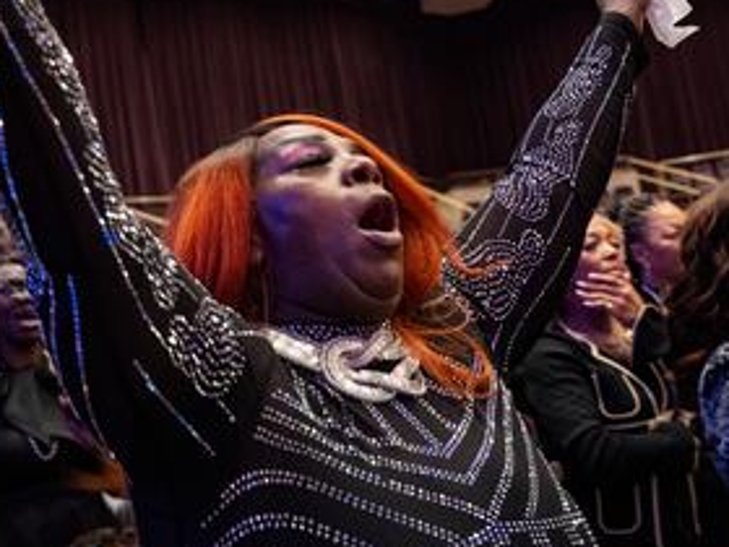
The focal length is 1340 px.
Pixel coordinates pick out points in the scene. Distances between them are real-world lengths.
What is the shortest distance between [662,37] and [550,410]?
4.22 ft

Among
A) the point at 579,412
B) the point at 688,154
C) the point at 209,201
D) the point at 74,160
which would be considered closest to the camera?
the point at 74,160

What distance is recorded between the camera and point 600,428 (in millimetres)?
2625

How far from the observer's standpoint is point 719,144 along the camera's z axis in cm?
1421

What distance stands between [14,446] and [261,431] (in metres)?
1.98

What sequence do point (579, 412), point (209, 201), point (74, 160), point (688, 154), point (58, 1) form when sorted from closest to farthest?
point (74, 160) < point (209, 201) < point (579, 412) < point (58, 1) < point (688, 154)

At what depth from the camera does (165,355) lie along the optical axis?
905 mm

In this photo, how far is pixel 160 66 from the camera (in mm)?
12765

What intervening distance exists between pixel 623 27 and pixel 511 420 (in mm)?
546

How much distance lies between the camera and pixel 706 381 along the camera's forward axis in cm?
195

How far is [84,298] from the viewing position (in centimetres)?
88

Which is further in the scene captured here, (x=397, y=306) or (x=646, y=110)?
(x=646, y=110)

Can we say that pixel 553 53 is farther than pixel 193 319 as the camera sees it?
Yes

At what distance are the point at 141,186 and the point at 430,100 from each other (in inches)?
139

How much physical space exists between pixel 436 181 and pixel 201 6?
9.87ft

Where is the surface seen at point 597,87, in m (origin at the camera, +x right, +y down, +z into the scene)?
(0.25, -0.20, 1.42)

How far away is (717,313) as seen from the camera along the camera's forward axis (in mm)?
1967

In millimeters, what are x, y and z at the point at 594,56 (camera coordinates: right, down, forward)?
(251, -236, 1446)

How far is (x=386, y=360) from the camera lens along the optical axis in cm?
108

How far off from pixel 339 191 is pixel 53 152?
0.99ft

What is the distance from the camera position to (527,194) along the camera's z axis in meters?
1.35

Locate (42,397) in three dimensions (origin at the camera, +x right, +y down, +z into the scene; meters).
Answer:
(-0.69, 0.27, 2.93)

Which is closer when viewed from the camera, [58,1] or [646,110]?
[58,1]
